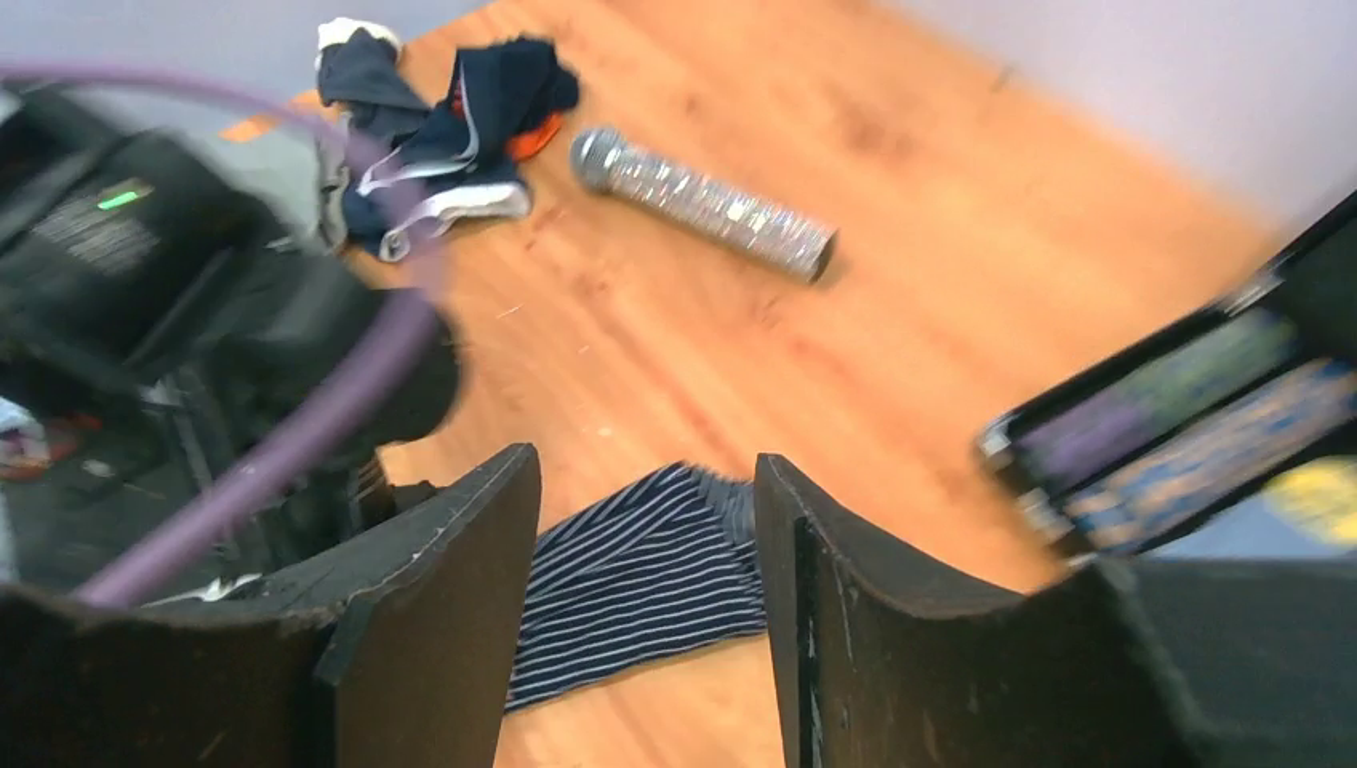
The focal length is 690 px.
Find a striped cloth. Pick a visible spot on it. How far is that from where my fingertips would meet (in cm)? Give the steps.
Where the fingertips would meet: pixel (644, 463), depth: about 14.9 cm
Striped cloth: pixel (642, 584), depth: about 40.5 cm
Forward = object depth - fingertip depth = 40.5 - 14.9 = 25.6 cm
Right of the fingertips: about -1.1 cm
Down from the fingertips: about 10.3 cm
Total distance = sqrt(forward^2 + right^2 + down^2) = sqrt(25.6^2 + (-1.1)^2 + 10.3^2) = 27.6 cm
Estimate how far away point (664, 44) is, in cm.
68.8
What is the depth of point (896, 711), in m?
0.059
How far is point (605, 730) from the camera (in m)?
0.375
